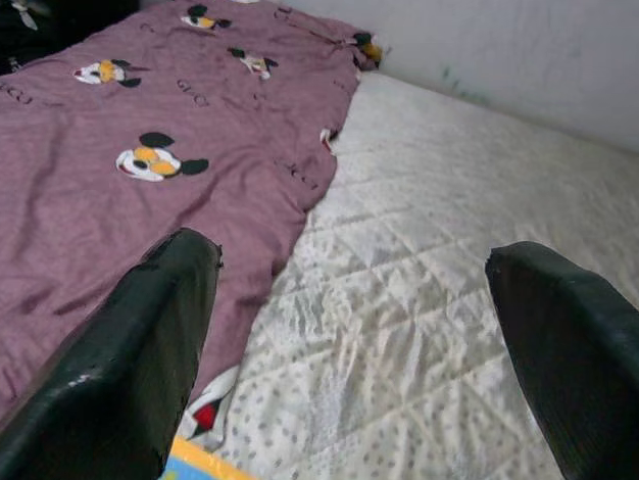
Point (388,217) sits 0.729 meters from the camera.
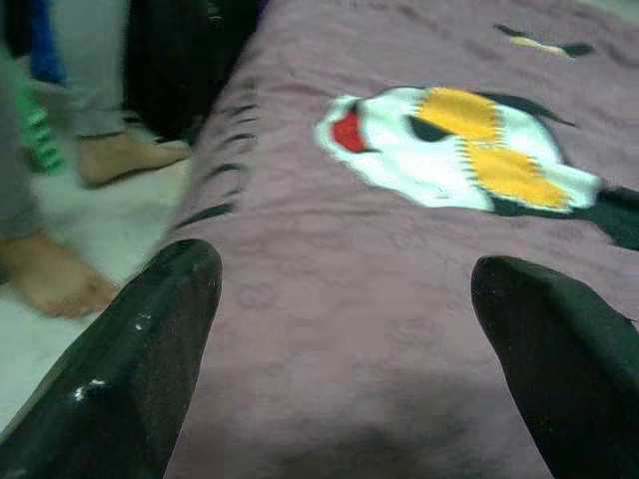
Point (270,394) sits 0.127 meters from the camera.
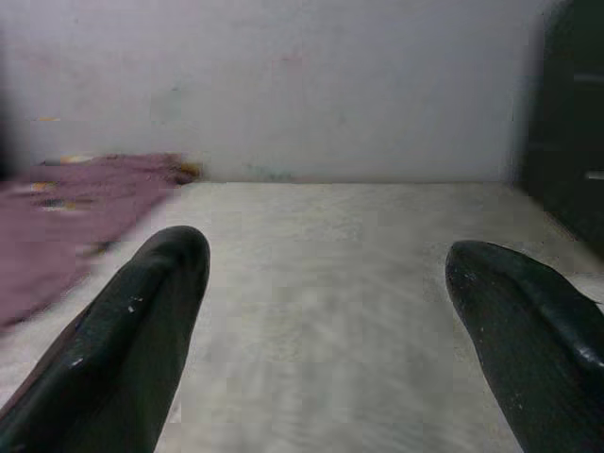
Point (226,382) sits 0.566 meters from the camera.
